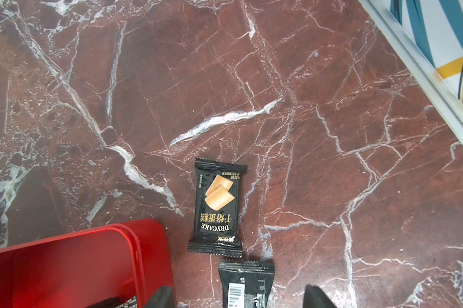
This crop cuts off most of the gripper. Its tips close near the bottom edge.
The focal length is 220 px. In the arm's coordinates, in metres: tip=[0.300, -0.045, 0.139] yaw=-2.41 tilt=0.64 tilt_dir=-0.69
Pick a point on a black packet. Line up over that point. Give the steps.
Black packet: at (215, 239)
Where the gripper would land: (253, 248)
Error right in the picture ≈ -0.036 m
Error up in the picture ≈ 0.009 m
Picture right, in the arm's axes = (cos(yaw), sin(yaw)) = (cos(-2.41), sin(-2.41)) = (-0.744, -0.668)
Picture up, in the arm's axes = (-sin(yaw), cos(yaw)) = (0.668, -0.744)
Move = error right × picture right + error up × picture up = -0.036 × (-0.744, -0.668) + 0.009 × (0.668, -0.744) = (0.033, 0.017) m
Goal = tip + move = (0.300, -0.045) + (0.033, 0.017) = (0.333, -0.028) m
Distance to move = √(0.033² + 0.017²) = 0.037 m
Lined up already (within 0.02 m)? 0.037 ≥ 0.02, so no
